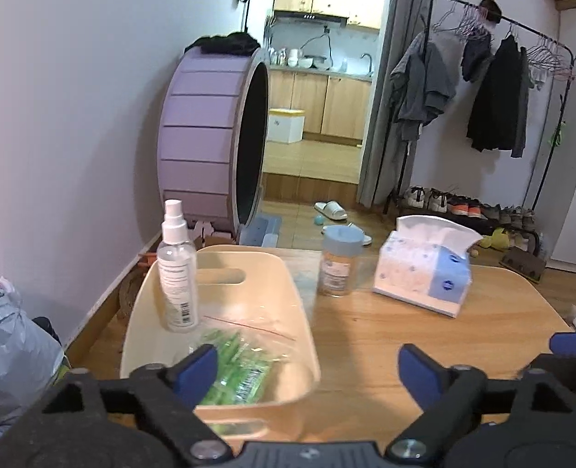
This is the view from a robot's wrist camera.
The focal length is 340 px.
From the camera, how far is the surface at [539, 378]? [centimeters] About 7.0 cm
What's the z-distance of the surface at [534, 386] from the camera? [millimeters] About 67 mm
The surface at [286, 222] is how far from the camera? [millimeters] About 1867 mm
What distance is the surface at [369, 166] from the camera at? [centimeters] About 198.0 cm
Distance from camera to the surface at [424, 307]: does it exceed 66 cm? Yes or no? No
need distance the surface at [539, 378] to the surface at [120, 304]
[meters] About 1.130 m
